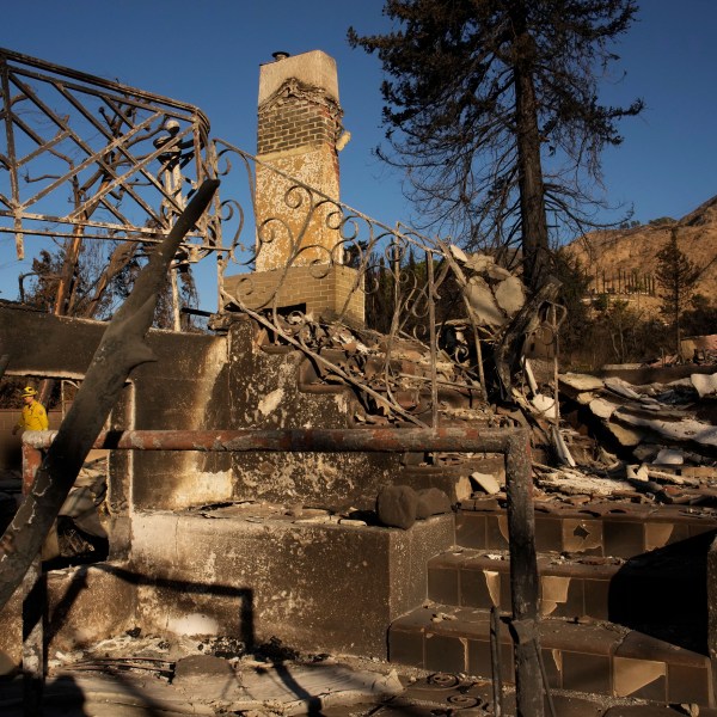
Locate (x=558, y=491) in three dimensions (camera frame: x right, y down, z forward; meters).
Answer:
(1.59, 1.06, 6.11)

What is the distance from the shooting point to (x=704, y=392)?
801 centimetres

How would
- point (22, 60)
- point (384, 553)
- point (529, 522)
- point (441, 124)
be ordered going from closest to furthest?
point (529, 522)
point (384, 553)
point (22, 60)
point (441, 124)

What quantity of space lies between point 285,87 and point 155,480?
15.9 feet

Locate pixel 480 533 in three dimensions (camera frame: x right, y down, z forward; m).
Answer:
(0.88, 1.25, 5.49)

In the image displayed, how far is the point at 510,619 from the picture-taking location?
87.9 inches

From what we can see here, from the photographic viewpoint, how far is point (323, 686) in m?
4.35

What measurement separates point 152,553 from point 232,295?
2322mm

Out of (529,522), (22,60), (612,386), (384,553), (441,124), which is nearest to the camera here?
(529,522)

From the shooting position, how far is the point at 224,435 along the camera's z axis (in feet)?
9.02

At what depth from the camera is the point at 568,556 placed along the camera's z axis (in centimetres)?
517

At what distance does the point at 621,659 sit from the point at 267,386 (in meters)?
3.44

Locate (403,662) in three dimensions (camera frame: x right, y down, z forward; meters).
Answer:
(0.27, 1.83, 4.62)

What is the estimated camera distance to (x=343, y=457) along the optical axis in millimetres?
5863

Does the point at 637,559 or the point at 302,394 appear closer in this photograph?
the point at 637,559

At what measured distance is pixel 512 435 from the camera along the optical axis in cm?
238

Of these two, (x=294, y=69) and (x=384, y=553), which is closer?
(x=384, y=553)

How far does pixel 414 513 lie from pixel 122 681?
6.60ft

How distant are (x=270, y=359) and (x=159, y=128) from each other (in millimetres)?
2237

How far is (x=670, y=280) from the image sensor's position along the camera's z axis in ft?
87.7

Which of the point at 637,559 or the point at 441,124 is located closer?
the point at 637,559

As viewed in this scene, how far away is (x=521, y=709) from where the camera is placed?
2.18 metres

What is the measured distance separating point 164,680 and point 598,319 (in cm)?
2304
